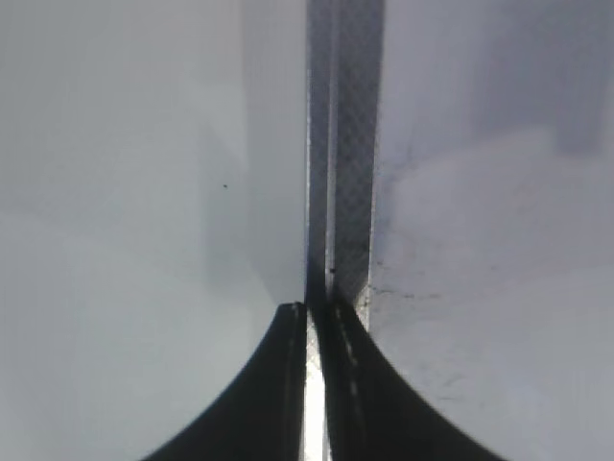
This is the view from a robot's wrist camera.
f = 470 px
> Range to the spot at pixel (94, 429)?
Maybe 14.2 centimeters.
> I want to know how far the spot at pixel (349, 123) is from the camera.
10.6 centimeters, roughly.
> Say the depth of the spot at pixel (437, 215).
Roughly 11.7 centimeters from the viewpoint.
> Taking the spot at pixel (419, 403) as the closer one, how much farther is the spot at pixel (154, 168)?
Roughly 4.3 centimeters farther from the camera.
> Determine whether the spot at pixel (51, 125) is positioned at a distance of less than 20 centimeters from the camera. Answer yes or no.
Yes.
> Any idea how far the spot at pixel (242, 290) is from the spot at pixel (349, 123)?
Around 5.3 centimeters.
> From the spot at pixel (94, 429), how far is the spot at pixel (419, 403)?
Somewhere around 11.0 centimeters.
